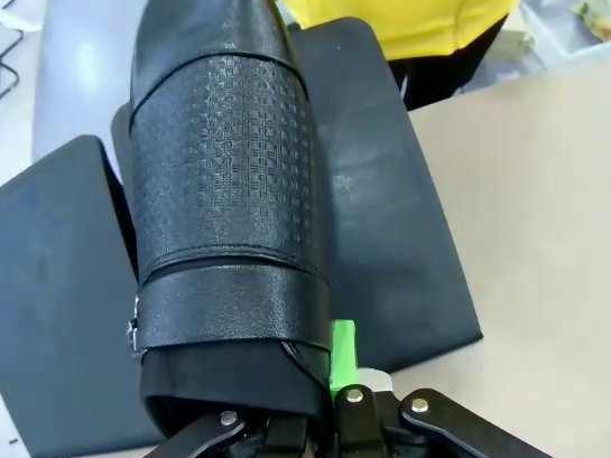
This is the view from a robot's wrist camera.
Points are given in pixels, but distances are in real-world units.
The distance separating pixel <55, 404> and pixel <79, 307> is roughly 10.2 centimeters.
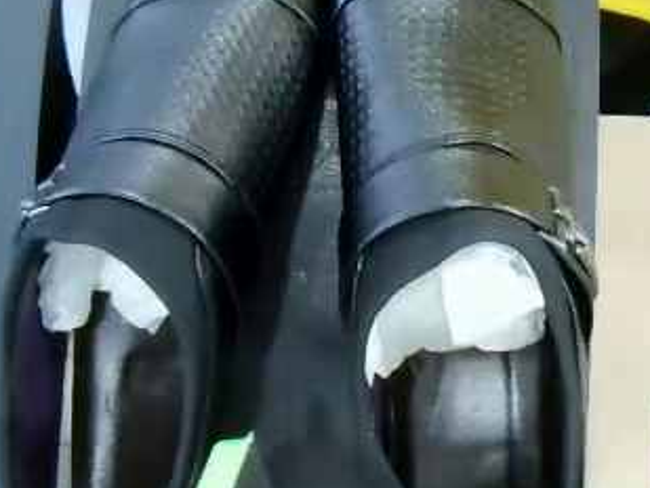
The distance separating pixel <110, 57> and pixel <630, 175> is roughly 27.4 centimeters.
